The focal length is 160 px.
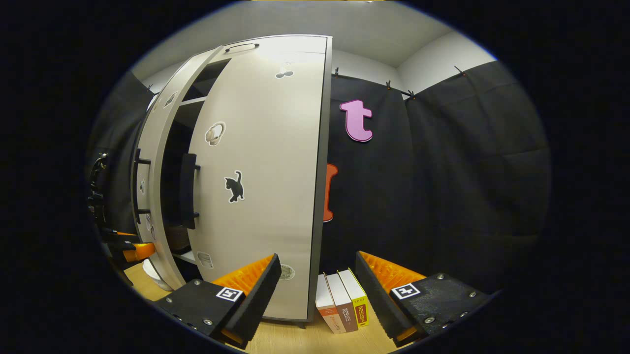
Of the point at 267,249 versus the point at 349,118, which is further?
the point at 349,118

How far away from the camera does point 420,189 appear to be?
84.4 centimetres

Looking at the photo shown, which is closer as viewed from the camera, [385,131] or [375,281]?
[375,281]

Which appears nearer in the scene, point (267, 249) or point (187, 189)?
point (187, 189)

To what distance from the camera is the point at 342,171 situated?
0.860 meters

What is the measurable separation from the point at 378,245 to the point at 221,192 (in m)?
0.942

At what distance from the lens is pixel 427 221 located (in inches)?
29.23

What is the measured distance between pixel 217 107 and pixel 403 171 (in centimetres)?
105.2

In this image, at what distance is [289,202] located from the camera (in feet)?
0.827

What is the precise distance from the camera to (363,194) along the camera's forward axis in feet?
2.855

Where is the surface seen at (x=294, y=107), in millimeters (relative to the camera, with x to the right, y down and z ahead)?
(-40, -154, 260)

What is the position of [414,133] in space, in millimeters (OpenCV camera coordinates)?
(724, -392, 937)

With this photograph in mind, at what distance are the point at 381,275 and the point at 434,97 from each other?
125.0 cm

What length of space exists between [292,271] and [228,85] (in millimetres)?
464

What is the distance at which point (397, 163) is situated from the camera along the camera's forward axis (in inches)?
36.42

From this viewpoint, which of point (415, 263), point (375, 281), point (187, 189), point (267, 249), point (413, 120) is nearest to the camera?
point (375, 281)

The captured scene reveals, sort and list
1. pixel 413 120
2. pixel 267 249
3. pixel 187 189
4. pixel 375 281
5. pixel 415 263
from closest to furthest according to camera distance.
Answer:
pixel 375 281, pixel 187 189, pixel 267 249, pixel 415 263, pixel 413 120

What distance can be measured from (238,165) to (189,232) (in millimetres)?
197

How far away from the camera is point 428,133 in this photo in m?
0.809

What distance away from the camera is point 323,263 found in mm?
811

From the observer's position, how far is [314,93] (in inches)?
10.42

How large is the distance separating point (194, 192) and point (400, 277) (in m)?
0.336

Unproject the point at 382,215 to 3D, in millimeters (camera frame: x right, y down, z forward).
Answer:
(404, 234, 874)
